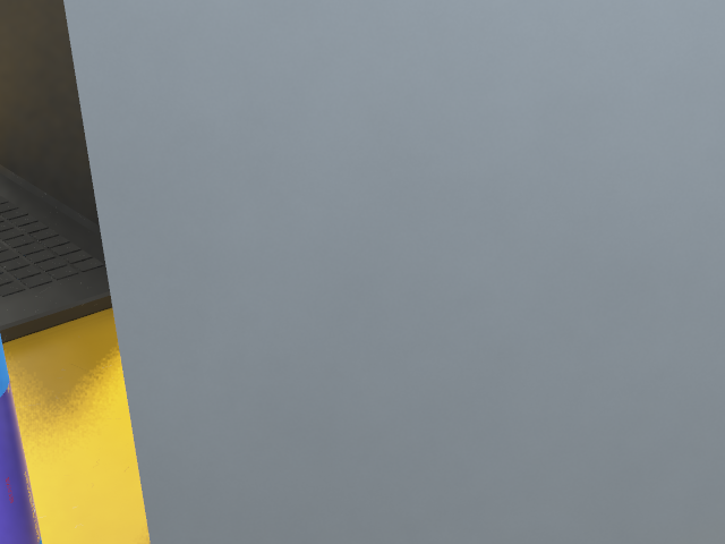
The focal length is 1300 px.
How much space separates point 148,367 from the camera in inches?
13.73

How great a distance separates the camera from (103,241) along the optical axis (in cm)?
33.4

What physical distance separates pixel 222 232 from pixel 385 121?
51 millimetres

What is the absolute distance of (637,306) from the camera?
0.350 metres

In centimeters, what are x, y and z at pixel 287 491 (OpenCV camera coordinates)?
(-2.1, 6.2, 36.7)

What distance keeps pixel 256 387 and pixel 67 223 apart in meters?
0.652

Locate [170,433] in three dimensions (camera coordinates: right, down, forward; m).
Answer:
(-0.053, 0.044, 0.357)

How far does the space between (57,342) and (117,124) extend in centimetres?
51.9

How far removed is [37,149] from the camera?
1009mm

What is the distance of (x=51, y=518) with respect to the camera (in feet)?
2.098

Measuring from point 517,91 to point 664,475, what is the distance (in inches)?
4.92

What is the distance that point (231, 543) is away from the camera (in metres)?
0.373

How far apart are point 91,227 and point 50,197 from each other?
0.073 m

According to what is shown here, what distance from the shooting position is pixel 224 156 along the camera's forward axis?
1.071 feet

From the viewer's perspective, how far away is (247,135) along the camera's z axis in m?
0.324

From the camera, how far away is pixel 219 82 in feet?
1.045

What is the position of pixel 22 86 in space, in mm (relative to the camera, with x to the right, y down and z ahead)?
(-262, -143, 1009)
